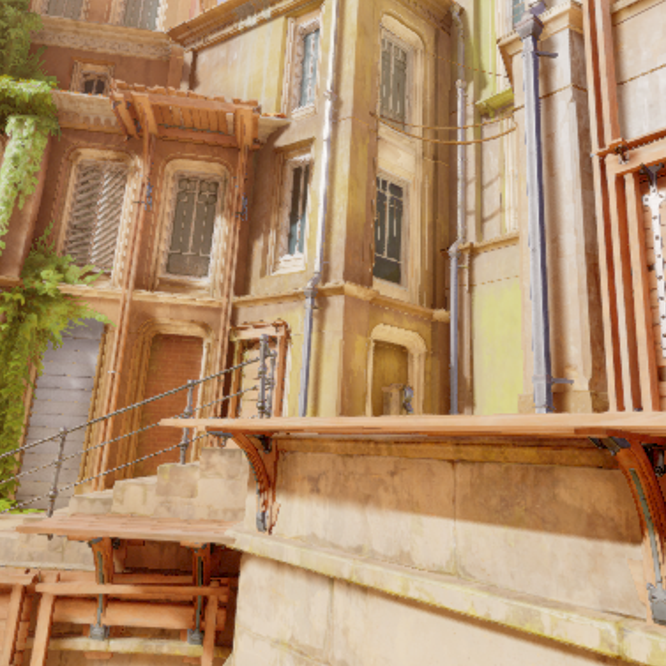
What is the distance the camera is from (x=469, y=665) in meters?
3.60

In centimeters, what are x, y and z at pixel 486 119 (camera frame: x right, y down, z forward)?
(376, -528, 1371)

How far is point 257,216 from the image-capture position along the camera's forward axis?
1324 cm

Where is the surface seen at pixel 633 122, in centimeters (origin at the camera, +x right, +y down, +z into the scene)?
(303, -214, 566)

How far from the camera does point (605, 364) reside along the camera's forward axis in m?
5.36

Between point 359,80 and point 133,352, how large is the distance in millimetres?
7832

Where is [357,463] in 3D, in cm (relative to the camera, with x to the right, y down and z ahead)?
(19, 104, 459)

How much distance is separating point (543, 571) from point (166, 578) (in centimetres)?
433

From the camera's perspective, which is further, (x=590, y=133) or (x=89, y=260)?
(x=89, y=260)

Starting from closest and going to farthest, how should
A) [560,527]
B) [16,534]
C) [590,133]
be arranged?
[560,527] → [590,133] → [16,534]

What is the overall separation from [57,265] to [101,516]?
8037 mm

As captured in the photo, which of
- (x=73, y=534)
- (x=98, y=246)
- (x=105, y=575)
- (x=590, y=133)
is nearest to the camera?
(x=73, y=534)

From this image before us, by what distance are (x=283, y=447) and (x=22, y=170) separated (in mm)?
10678

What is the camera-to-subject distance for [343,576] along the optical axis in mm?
4249

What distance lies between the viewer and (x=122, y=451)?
12.0 metres

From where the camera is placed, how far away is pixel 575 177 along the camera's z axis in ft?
18.7

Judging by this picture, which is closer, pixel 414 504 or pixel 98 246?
pixel 414 504

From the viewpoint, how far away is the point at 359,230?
11.8m

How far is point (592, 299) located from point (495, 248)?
24.0 ft

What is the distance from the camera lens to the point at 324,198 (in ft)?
38.6

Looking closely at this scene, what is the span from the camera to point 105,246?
12.9 metres

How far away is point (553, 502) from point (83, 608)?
16.9ft
